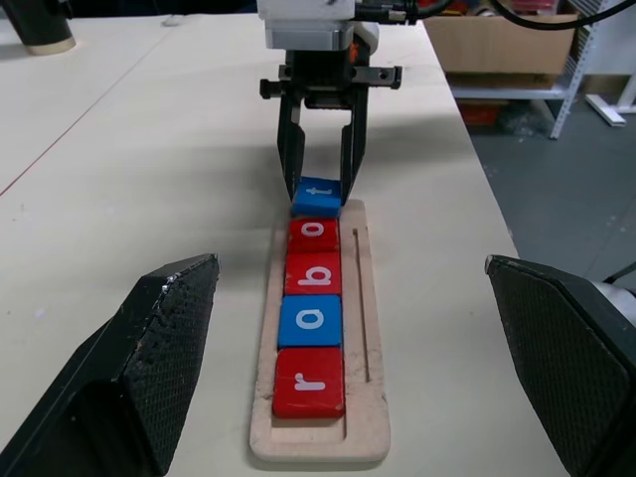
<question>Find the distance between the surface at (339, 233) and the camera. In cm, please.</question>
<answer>25.6</answer>
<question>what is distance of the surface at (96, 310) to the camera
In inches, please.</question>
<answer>8.7</answer>
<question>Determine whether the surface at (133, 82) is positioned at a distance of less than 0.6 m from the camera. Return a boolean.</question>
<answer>True</answer>
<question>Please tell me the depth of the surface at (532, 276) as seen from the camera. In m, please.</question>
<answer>0.083</answer>
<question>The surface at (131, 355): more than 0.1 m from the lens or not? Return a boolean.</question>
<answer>False</answer>
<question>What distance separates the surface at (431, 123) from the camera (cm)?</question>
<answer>37.1</answer>
